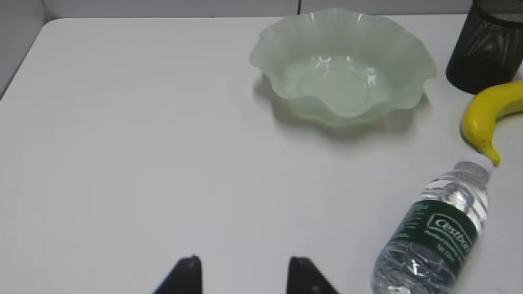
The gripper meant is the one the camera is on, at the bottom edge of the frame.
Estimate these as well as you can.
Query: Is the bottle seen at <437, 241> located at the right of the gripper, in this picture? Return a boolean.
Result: True
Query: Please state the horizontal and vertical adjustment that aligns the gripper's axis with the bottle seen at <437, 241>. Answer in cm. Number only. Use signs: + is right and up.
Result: (15.6, -10.6)
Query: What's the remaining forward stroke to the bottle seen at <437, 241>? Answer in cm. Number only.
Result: 20.7
